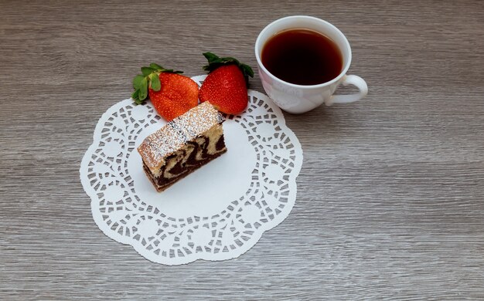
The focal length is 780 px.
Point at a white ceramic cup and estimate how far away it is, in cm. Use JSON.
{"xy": [310, 92], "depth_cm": 63.3}
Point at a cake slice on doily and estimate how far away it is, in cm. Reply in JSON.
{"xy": [182, 146], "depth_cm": 61.8}
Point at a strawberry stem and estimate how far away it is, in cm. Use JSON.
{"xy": [226, 61], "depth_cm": 67.3}
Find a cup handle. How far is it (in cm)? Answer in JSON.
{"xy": [350, 96], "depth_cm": 66.0}
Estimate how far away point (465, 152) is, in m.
0.66
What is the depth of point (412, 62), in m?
0.71
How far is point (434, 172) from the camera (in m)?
0.65
